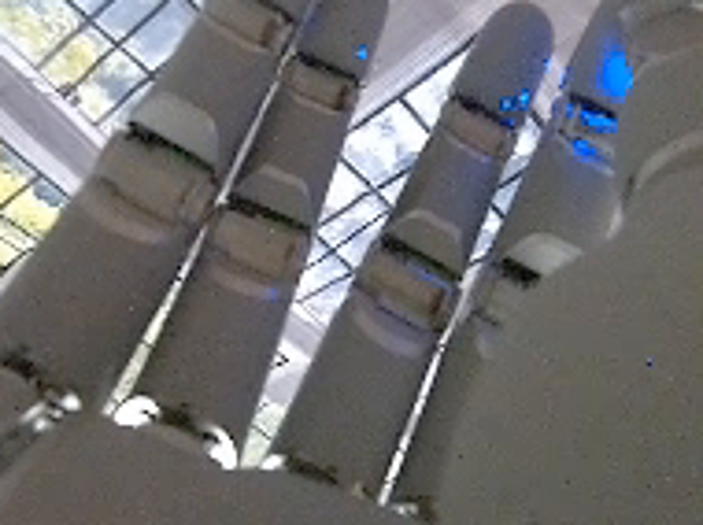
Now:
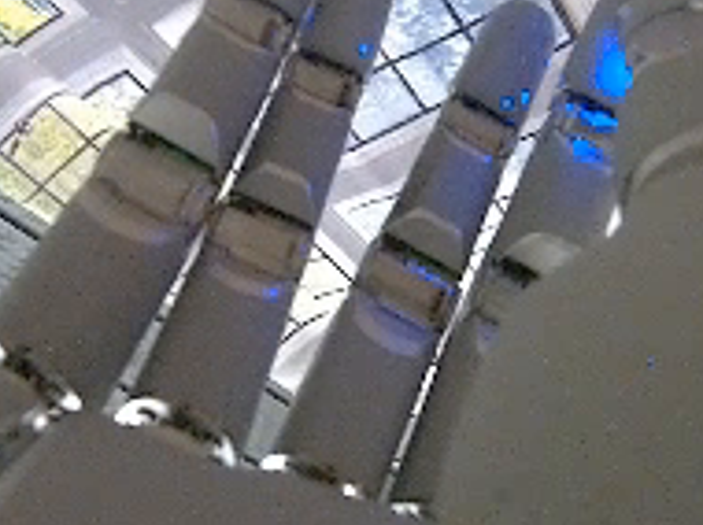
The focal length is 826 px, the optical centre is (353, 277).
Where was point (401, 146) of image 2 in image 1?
hidden
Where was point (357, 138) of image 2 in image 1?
hidden
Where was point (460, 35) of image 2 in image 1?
hidden
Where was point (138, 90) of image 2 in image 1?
hidden
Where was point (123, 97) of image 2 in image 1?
hidden
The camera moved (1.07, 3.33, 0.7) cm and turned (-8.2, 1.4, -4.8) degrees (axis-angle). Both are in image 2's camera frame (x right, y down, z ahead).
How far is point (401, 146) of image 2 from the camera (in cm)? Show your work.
In image 1: hidden, so can't triangulate
Depth ≈ 73.1 cm
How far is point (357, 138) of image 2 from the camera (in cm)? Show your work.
In image 1: hidden, so can't triangulate
Depth ≈ 72.8 cm
